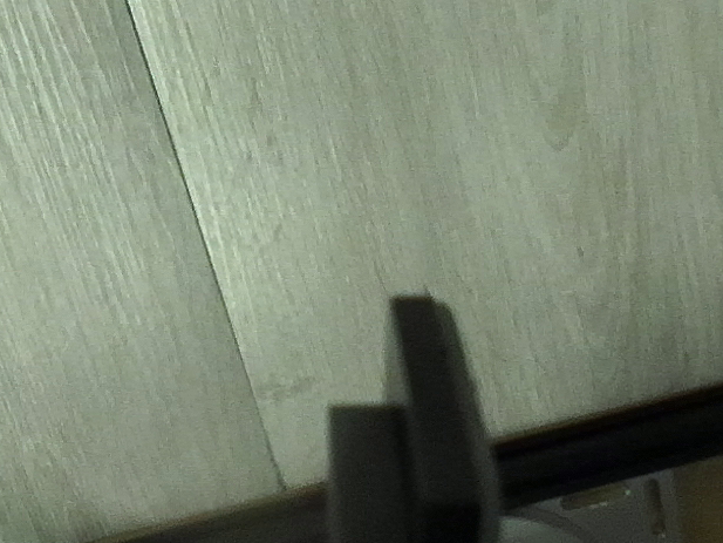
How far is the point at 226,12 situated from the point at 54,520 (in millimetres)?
221

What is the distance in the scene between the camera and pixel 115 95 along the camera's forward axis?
44.5 centimetres

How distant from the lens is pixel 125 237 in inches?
18.35

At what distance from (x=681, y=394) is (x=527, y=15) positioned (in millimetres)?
172

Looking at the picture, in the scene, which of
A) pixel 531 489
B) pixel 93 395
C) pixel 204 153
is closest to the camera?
pixel 204 153

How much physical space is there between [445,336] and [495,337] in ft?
1.201

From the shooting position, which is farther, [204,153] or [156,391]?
[156,391]

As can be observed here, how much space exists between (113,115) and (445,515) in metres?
0.356

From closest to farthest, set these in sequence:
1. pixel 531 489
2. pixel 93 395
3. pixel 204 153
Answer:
1. pixel 204 153
2. pixel 93 395
3. pixel 531 489

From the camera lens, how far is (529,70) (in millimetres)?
458

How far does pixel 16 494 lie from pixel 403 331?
403mm

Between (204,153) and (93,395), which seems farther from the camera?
(93,395)

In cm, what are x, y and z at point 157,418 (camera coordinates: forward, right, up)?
(49.9, -8.2, -5.9)

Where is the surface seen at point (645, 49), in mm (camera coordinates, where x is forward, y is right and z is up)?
(459, 100, 78)

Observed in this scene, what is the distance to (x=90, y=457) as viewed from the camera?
0.503 meters

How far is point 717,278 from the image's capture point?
500 mm

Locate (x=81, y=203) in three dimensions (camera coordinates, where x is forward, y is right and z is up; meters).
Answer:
(0.459, -0.102, 0.025)

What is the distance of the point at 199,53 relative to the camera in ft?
1.449

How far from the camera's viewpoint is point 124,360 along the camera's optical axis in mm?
487

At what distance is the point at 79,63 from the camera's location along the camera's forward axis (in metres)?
0.439

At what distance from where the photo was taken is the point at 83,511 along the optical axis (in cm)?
51.3

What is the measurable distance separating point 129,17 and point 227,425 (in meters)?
0.166
